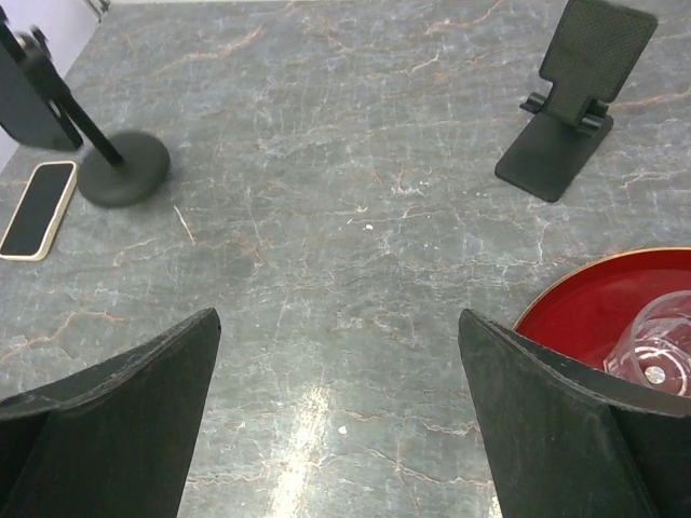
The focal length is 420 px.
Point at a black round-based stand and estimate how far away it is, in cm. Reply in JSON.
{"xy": [123, 183], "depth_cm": 51.2}
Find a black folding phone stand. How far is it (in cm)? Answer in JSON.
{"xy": [600, 38], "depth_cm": 33.1}
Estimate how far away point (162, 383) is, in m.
0.10
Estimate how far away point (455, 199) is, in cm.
43.9
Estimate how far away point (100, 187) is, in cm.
51.8
